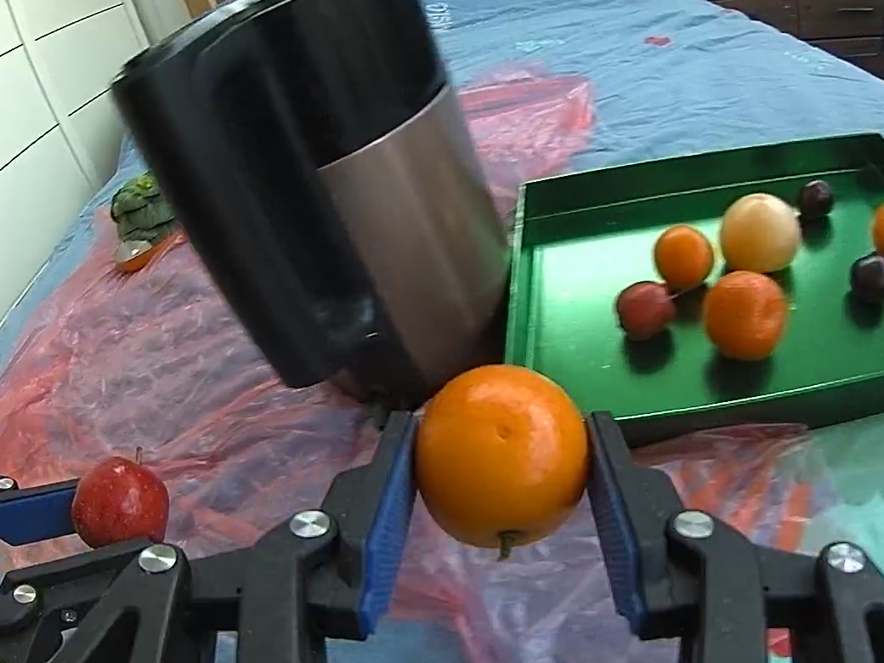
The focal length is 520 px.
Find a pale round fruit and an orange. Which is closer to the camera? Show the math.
Pale round fruit: at (760, 231), depth ≈ 27.6 cm
Orange: at (503, 454), depth ≈ 9.9 cm
Comparison: 9.9 < 27.6
Answer: orange
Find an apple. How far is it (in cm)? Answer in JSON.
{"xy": [119, 501], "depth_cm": 10.9}
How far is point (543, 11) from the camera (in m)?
0.994
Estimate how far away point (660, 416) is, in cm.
21.4
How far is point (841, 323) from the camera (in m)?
0.249
